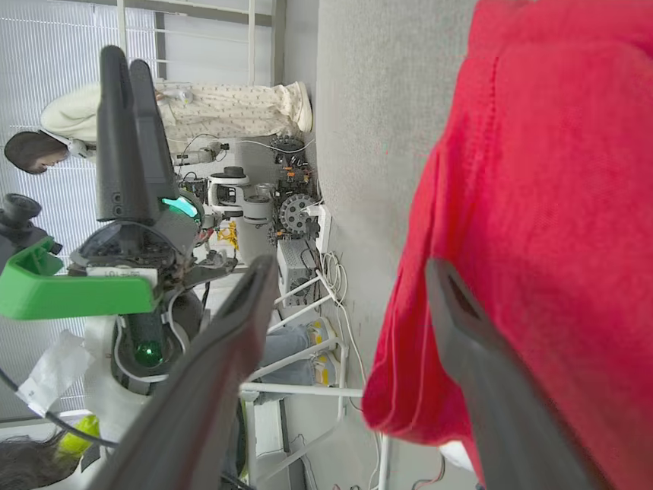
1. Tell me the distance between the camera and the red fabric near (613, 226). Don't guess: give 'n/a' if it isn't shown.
8.5 centimeters
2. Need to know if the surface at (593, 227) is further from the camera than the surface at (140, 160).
No
